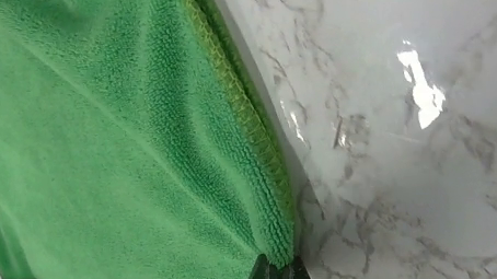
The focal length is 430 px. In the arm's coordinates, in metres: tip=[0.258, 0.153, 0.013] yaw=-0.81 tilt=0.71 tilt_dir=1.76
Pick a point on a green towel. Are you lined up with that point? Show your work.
Green towel: at (107, 140)
Where the gripper would land if lowered straight down: (283, 262)
Error right in the image ≈ -0.084 m
Error up in the image ≈ 0.029 m
Image right, in the arm's axes = (cos(yaw), sin(yaw)) = (cos(-0.81), sin(-0.81)) = (0.689, -0.724)
Image up, in the arm's axes = (-sin(yaw), cos(yaw)) = (0.724, 0.689)
Move = error right * image right + error up * image up = -0.084 * (0.689, -0.724) + 0.029 * (0.724, 0.689) = (-0.037, 0.081) m
Goal = tip + move = (0.258, 0.153) + (-0.037, 0.081) = (0.221, 0.234) m
Length of the move = sqrt((-0.037)^2 + 0.081^2) = 0.089 m
Lined up (within 0.02 m)? 0.089 >= 0.02, so no
